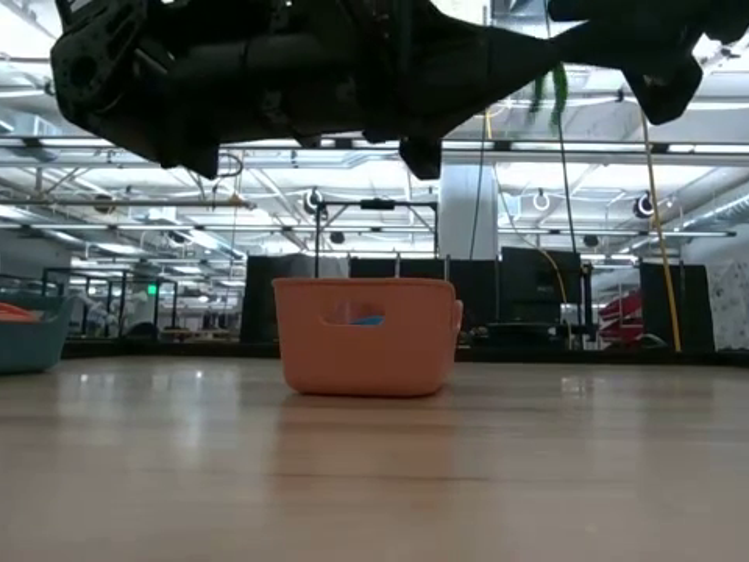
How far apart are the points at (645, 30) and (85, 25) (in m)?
0.32
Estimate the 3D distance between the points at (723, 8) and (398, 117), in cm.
19.1
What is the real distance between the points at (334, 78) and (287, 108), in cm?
3.2
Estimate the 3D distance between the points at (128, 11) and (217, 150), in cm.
8.3
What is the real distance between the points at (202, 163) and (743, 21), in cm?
31.1
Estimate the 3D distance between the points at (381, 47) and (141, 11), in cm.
14.2
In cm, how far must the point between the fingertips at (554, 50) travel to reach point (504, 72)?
2.9
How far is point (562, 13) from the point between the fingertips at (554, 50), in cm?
3.0
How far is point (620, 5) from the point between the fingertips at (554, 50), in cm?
4.1
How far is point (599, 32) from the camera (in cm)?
29.1
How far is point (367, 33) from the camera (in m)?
0.23
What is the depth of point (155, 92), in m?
0.29
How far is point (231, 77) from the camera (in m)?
0.27
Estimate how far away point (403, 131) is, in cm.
29.3
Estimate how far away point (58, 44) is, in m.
0.30
